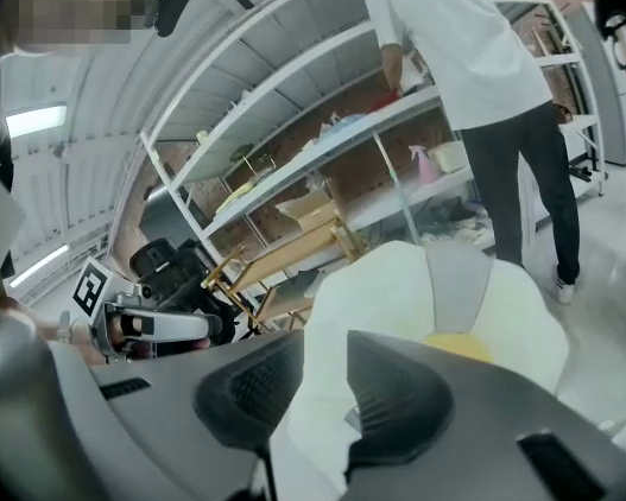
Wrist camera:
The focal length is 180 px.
**Measure how much further back the surface at [342, 115] is relative to the surface at [314, 337]. Answer in a sentence.**
The surface at [342, 115] is farther by 24.2 in.

**Measure how much further back the surface at [174, 140] is relative to the surface at [474, 323]. Answer in a sentence.**
The surface at [174, 140] is farther by 27.3 in.

**Measure how much further back the surface at [309, 217] is relative to the surface at [324, 325]. Answer in a sentence.**
The surface at [309, 217] is farther by 14.3 in.

**Measure how much further back the surface at [246, 252] is relative to the seat at [417, 290]. Answer in a sentence.**
The surface at [246, 252] is farther by 58.6 in.

